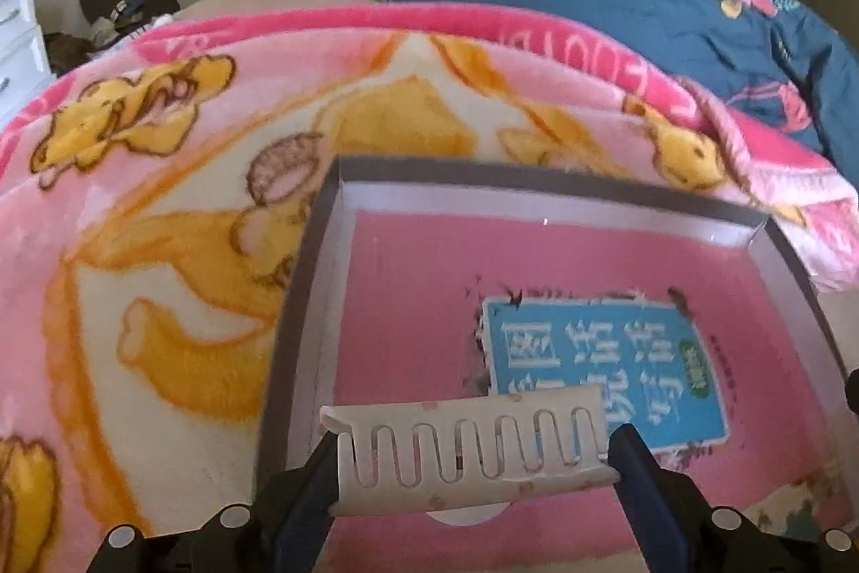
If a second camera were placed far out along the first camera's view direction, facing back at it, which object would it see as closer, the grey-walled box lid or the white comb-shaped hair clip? the grey-walled box lid
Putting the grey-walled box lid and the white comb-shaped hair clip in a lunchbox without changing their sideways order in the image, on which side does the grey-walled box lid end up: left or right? left
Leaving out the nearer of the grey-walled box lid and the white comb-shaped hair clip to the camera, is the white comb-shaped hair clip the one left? no
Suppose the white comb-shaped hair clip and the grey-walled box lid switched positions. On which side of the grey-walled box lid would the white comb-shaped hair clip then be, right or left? left
